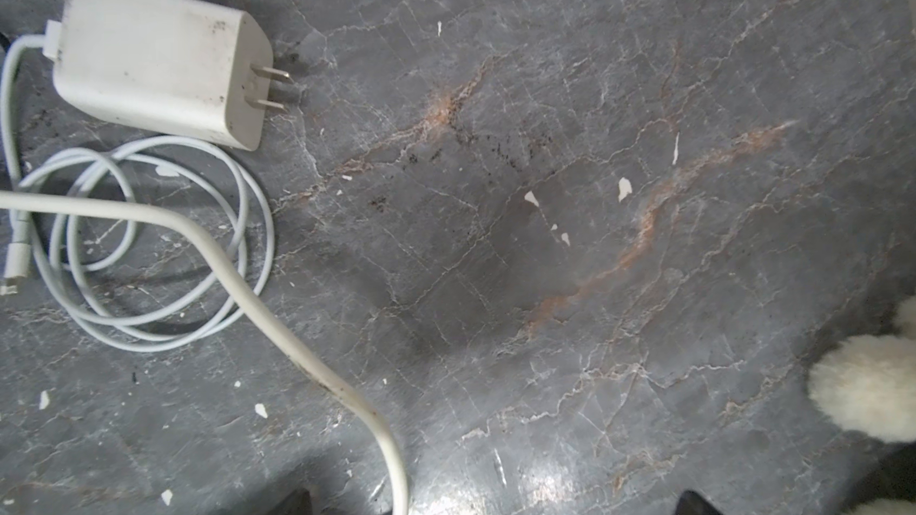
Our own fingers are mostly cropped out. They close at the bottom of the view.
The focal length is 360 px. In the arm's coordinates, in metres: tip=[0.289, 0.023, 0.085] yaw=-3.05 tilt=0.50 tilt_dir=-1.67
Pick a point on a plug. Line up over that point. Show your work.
Plug: at (164, 62)
Spot straight below the gripper: (476, 415)
Gap right in the picture ≈ -0.115 m
Gap up in the picture ≈ 0.133 m
Picture right, in the arm's axes = (cos(yaw), sin(yaw)) = (cos(-3.05), sin(-3.05)) = (-0.996, -0.091)
Picture up, in the arm's axes = (-sin(yaw), cos(yaw)) = (0.091, -0.996)
Move = gap right * picture right + gap up * picture up = -0.115 * (-0.996, -0.091) + 0.133 * (0.091, -0.996) = (0.127, -0.122) m
New position = tip + move = (0.289, 0.023) + (0.127, -0.122) = (0.416, -0.099) m
Distance to move = sqrt(0.127^2 + (-0.122)^2) = 0.176 m
Lined up before moving (within 0.02 m)? 0.176 >= 0.02, so no
